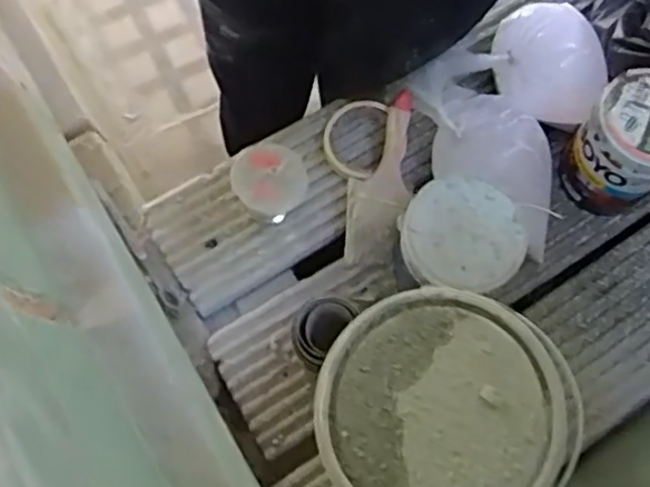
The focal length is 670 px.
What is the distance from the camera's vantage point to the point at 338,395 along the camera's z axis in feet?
1.689

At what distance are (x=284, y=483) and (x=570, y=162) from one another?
1.489ft

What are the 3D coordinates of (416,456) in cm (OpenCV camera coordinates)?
(6.5, 15.0, 48.7)

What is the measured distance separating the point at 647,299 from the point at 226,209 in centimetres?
47.5

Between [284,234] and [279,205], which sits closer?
[279,205]

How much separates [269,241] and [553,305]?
0.317 meters

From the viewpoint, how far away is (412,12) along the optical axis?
1.966 feet

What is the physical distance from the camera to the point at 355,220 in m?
0.726

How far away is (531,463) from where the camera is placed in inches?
18.68

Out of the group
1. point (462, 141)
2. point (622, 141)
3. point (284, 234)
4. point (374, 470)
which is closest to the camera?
point (374, 470)

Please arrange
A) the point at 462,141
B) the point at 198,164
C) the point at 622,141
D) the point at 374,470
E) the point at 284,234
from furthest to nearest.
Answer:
1. the point at 198,164
2. the point at 284,234
3. the point at 462,141
4. the point at 622,141
5. the point at 374,470

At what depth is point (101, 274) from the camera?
19.22 inches

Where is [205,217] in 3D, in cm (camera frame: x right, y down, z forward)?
(-13.3, -3.1, 76.9)

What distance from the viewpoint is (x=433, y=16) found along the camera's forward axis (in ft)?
1.957

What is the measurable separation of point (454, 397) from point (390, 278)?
26.3 cm

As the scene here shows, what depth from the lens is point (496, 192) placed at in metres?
0.591

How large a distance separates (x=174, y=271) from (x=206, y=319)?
0.063 metres

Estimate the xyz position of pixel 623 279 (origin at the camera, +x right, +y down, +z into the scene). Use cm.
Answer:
(32.8, 4.0, 72.1)

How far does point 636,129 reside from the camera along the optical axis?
1.995 feet

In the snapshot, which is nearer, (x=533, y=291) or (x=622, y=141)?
(x=622, y=141)

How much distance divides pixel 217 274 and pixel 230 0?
1.042ft

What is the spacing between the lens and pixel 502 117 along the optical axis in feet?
2.252

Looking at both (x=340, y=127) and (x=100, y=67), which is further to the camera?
(x=100, y=67)
